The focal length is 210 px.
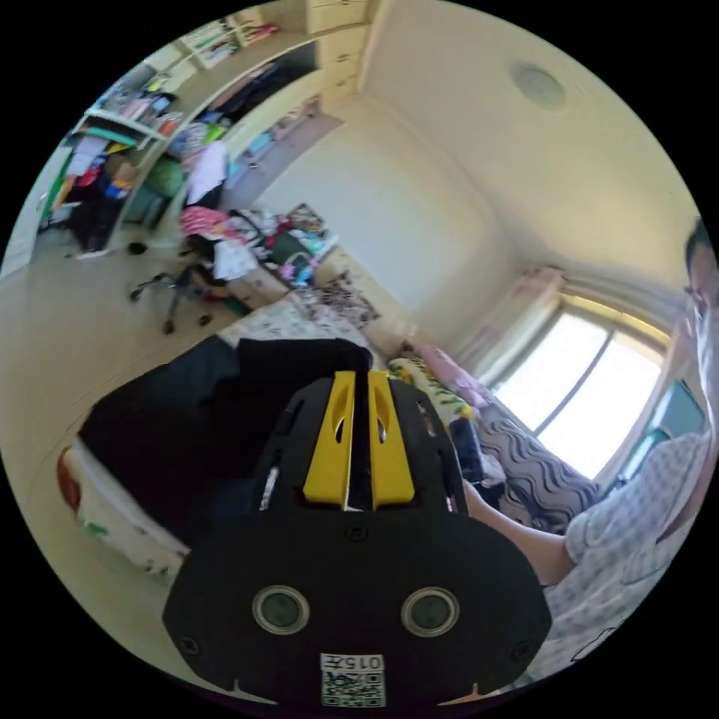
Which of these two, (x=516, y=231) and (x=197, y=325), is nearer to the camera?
(x=197, y=325)

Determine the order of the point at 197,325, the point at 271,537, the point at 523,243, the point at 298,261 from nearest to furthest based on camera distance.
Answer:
1. the point at 271,537
2. the point at 197,325
3. the point at 298,261
4. the point at 523,243

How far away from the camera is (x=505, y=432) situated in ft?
4.307

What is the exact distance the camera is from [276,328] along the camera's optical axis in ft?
3.003

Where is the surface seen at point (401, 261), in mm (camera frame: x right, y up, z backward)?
(413, 1157, -2121)

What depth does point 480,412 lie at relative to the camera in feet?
5.578

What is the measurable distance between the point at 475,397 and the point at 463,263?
5.498ft

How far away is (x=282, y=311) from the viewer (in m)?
1.132

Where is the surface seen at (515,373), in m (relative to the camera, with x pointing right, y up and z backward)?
(1.658, -0.076, -1.936)

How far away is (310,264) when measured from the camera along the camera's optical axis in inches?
68.51

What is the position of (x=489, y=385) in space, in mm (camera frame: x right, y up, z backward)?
(1370, -206, -2041)

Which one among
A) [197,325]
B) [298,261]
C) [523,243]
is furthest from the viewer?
[523,243]

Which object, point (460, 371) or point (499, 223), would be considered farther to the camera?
point (499, 223)

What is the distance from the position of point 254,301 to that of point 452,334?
7.685 feet

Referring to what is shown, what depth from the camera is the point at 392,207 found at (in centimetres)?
185.2

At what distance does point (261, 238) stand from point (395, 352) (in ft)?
5.924

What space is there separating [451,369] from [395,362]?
1.685ft

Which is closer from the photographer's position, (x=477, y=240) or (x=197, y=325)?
(x=197, y=325)

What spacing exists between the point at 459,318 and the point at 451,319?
0.446 ft

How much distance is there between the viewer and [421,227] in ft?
6.516

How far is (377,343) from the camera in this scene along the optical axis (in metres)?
2.308

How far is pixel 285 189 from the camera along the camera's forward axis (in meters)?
1.584

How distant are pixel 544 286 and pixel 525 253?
0.683 meters
